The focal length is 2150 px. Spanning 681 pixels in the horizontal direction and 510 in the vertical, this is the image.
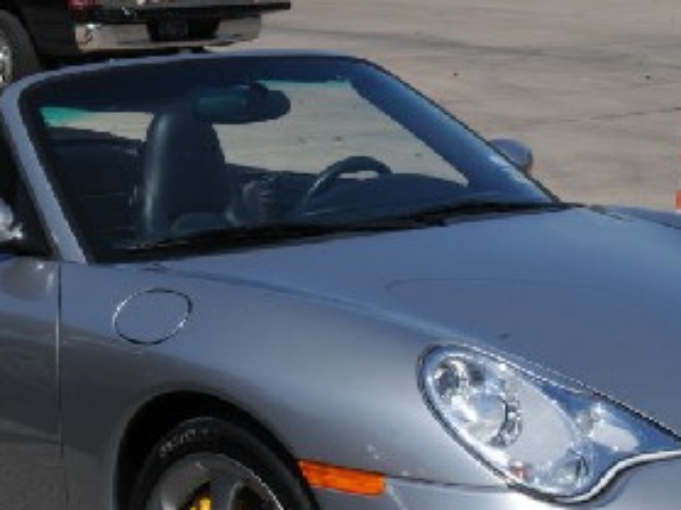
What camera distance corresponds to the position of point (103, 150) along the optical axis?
5.44 m

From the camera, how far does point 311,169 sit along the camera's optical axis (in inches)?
221

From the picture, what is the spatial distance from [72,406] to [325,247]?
700 mm

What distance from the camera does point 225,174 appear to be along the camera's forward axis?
17.8 feet

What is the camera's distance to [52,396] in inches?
195

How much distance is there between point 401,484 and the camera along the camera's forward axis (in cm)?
419

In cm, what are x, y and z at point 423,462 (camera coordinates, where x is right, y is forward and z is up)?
(16, 418, -40)

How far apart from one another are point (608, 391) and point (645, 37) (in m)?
21.5

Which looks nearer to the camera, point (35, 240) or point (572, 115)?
point (35, 240)

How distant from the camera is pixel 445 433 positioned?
4.21 meters

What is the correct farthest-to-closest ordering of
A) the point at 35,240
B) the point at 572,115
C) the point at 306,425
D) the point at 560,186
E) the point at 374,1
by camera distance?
the point at 374,1
the point at 572,115
the point at 560,186
the point at 35,240
the point at 306,425

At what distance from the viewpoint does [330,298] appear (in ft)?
15.2

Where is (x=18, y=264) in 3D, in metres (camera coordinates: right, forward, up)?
(-0.78, 5.19, -0.02)

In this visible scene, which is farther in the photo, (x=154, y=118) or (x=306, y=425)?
(x=154, y=118)

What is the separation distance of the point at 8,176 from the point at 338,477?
5.36 ft

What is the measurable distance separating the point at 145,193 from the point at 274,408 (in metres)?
1.09

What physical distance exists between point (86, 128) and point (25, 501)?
99cm

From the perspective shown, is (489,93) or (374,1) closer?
(489,93)

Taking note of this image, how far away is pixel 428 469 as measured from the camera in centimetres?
418

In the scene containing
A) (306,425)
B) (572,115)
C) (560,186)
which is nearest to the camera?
(306,425)

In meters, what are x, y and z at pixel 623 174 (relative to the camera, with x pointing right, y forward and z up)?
(1.86, 14.22, 0.53)

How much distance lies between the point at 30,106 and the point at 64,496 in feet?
3.53

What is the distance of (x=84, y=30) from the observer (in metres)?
17.3
